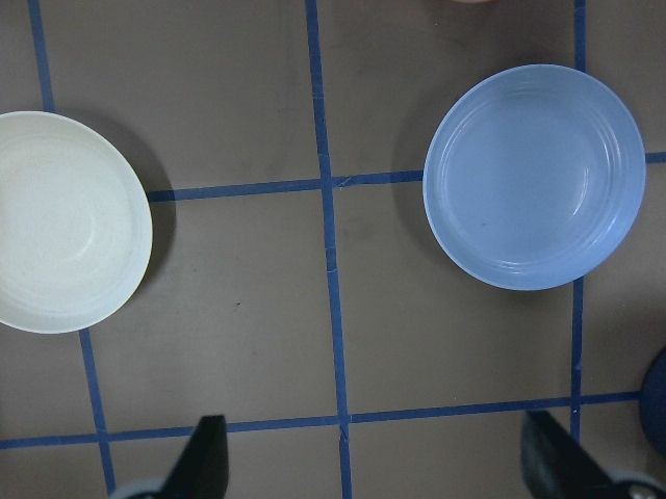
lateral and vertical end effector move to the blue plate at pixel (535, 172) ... Right by 17.5 cm, up by 10.4 cm
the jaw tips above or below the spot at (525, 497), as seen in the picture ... Above
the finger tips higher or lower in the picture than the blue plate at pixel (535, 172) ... Lower
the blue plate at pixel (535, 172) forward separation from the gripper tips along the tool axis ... 30.2 cm
